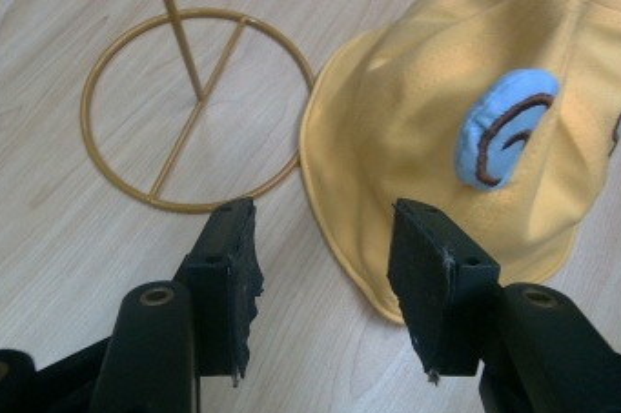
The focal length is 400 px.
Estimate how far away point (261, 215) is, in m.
0.25
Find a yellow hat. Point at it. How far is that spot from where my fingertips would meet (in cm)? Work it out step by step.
Where the fingertips would meet: pixel (321, 244), depth ≈ 11.4 cm
Yellow hat: pixel (467, 137), depth ≈ 13.3 cm
Ahead = object depth - fingertip depth = 13.3 - 11.4 = 1.9 cm
Right of the fingertips ≈ 5.1 cm
Down from the fingertips ≈ -3.5 cm
Straight-line distance = √(ahead² + right² + down²) = √(1.9² + 5.1² + (-3.5)²) = 6.5 cm
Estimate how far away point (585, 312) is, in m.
0.24
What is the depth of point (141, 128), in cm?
26.4
